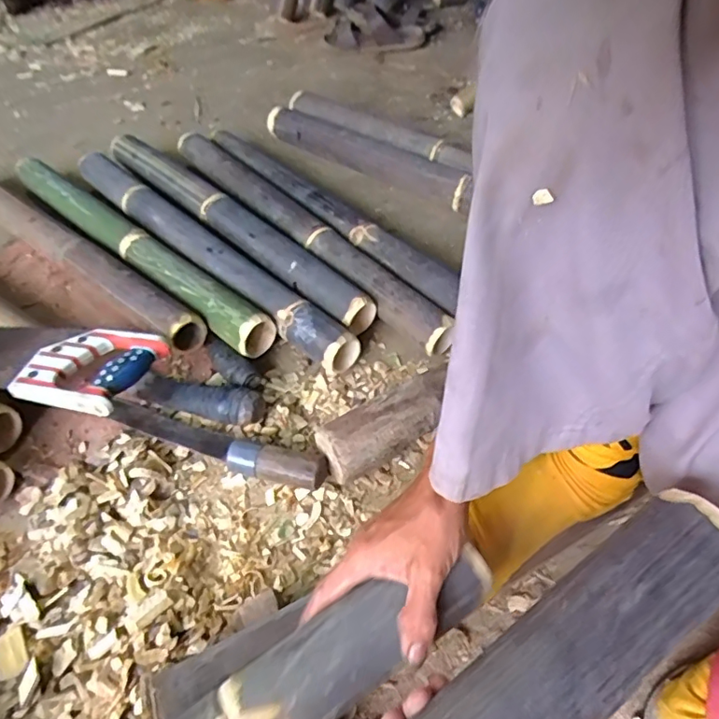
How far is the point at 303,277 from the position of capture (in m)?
0.726

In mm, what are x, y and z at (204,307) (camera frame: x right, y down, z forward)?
(-202, -67, 694)

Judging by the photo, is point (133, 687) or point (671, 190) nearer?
point (671, 190)

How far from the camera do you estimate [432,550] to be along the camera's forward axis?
34.1cm

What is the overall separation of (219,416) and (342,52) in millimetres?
976

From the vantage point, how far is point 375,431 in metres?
0.571

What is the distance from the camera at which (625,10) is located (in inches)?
5.88

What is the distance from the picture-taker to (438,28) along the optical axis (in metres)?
1.248

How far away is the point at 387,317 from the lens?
2.354ft

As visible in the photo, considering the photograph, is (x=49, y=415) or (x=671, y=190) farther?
(x=49, y=415)

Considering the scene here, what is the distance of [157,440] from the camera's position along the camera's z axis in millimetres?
622

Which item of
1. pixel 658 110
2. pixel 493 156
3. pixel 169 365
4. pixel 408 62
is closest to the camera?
pixel 658 110

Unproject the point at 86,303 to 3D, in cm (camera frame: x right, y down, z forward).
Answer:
(-40.4, -8.3, 78.7)

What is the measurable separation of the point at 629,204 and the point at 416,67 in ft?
3.809

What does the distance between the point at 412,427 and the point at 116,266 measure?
1.551ft

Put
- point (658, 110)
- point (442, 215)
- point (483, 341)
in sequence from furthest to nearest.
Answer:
1. point (442, 215)
2. point (483, 341)
3. point (658, 110)

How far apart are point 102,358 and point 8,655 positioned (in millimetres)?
315

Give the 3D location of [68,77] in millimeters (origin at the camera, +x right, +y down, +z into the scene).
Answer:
(-488, -473, 895)

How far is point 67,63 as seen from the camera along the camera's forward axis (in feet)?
2.724

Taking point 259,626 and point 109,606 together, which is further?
point 109,606

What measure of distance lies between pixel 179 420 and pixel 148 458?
0.190 ft

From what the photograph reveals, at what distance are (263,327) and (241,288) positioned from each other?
7.9 cm

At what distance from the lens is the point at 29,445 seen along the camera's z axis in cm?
62.6
